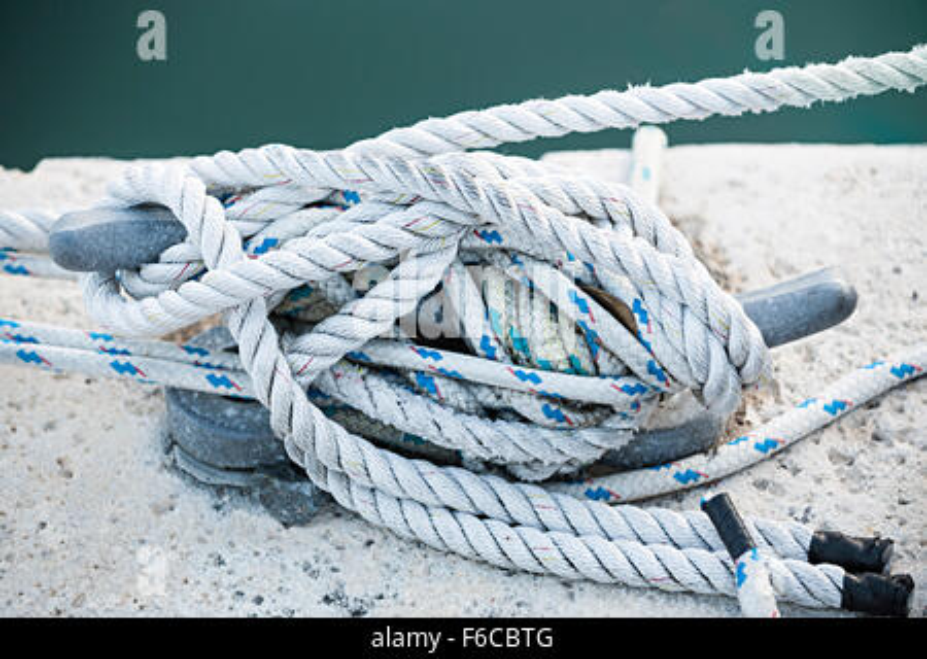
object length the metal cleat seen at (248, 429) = 400 mm
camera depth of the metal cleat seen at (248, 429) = 750 mm
